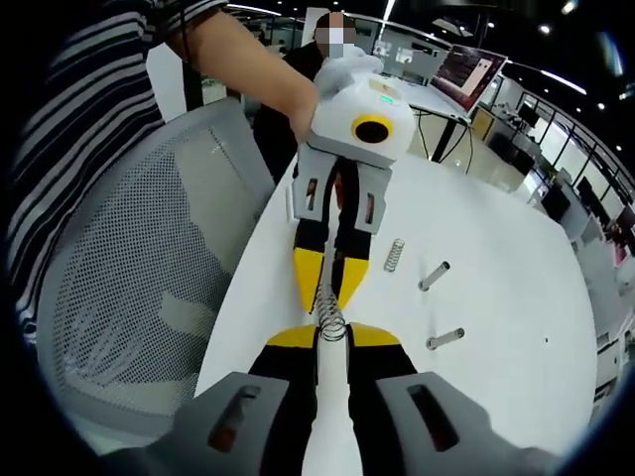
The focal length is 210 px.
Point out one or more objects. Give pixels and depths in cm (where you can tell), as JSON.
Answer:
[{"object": "mesh chair", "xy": [130, 288]}, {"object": "spring", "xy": [327, 317], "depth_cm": 12.9}]

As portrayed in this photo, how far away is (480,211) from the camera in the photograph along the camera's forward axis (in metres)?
0.405

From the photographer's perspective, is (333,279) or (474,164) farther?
(474,164)

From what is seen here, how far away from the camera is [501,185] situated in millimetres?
2320

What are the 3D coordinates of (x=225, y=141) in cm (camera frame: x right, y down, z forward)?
(-13.9, -13.1, 24.9)

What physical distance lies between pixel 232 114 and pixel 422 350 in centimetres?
40.2

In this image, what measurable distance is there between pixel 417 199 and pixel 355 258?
28.7cm

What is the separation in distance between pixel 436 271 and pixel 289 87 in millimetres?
275

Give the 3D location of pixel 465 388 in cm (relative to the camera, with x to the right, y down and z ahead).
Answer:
(18.1, 19.8, 16.9)

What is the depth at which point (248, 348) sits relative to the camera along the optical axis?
188mm

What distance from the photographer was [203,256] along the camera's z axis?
9.07 inches

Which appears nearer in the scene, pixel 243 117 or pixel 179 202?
pixel 179 202

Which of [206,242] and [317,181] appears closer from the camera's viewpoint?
[317,181]

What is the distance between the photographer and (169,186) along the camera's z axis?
18.5 centimetres

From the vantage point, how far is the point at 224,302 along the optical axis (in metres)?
0.215

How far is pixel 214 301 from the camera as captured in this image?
240 mm

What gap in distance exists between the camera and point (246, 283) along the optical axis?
23.6 centimetres

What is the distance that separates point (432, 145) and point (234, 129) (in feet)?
9.632
